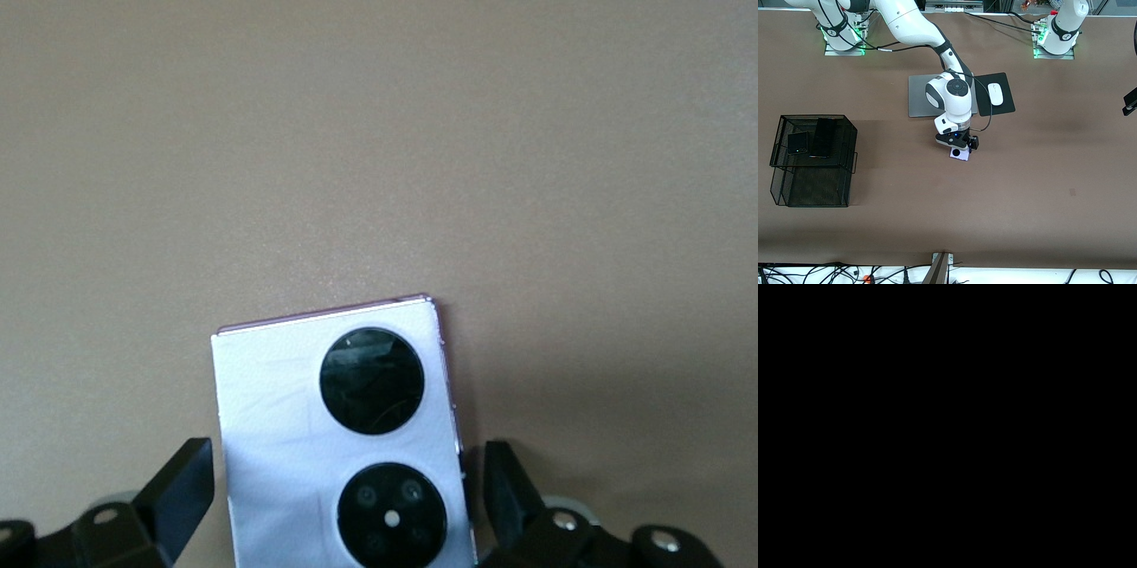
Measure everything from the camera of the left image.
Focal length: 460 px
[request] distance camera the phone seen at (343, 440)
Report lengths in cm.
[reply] about 13.8 cm
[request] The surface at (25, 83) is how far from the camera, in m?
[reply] about 0.194 m
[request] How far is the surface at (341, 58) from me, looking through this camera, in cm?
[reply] about 17.0 cm
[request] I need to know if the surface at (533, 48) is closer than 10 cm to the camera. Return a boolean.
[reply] false
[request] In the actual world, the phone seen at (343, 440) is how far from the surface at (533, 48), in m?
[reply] about 0.146 m
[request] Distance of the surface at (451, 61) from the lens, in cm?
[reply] about 16.3 cm
